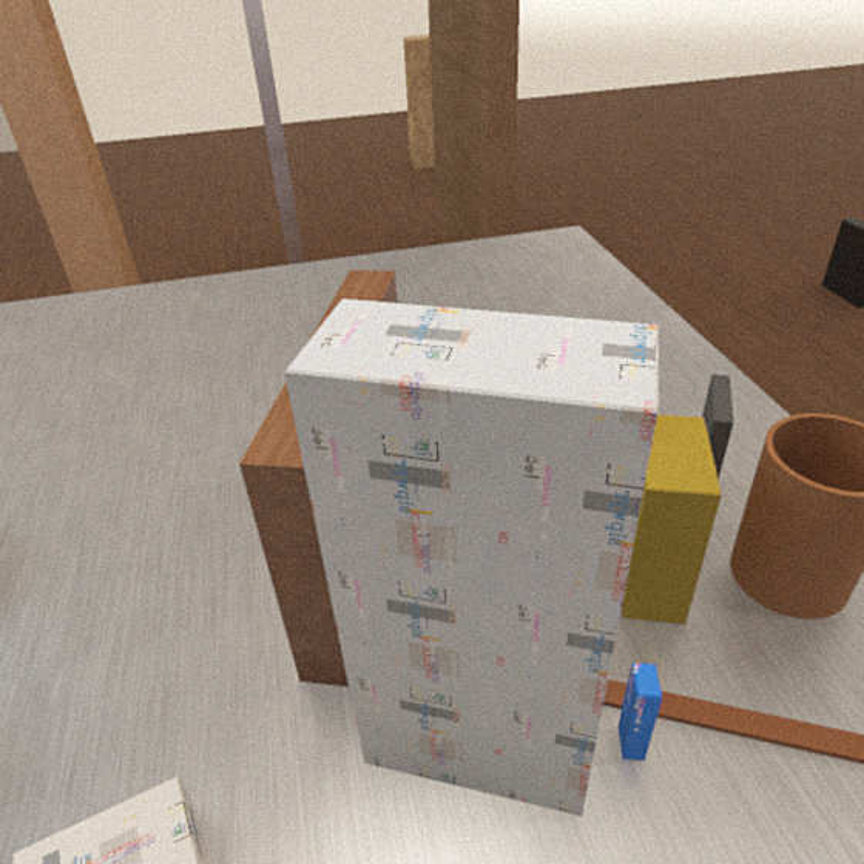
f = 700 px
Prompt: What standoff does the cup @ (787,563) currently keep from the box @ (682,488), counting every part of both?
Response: 2.9 centimeters

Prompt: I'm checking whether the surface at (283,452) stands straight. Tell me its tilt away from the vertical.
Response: 90 degrees

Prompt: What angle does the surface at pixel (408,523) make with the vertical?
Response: 0 degrees

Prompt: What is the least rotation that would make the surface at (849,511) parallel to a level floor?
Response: 90 degrees

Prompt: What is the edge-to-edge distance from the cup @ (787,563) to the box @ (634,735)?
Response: 10.6 centimeters

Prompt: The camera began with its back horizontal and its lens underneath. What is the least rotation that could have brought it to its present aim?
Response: 53 degrees

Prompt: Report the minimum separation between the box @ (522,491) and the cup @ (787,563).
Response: 12.1 centimeters

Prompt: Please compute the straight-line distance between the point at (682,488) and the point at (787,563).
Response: 8.5 centimeters

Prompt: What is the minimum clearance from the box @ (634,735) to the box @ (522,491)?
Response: 1.2 centimeters

